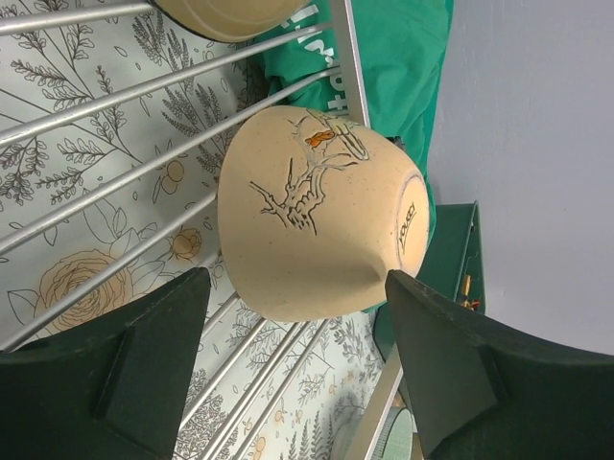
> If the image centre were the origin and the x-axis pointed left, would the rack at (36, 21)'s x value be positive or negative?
Positive.
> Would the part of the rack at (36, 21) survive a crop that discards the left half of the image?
No.
